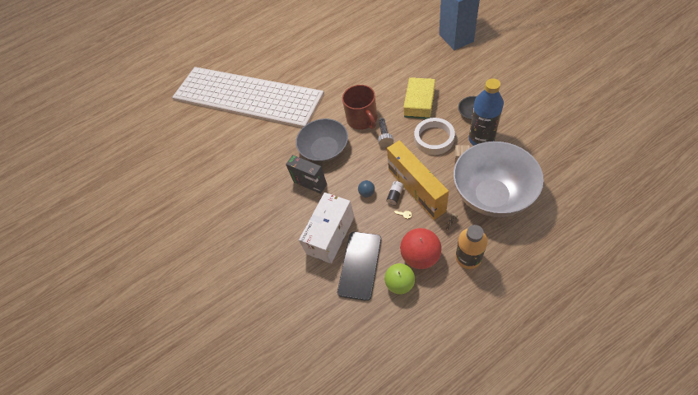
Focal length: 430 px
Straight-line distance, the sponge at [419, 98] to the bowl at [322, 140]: 27.0 cm.
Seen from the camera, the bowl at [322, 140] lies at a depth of 111.2 cm.
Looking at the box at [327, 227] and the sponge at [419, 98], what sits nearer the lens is the box.
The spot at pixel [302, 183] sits 103.5 cm from the camera.
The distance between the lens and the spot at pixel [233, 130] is 117.6 cm.
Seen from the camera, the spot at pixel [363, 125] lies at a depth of 110.5 cm.
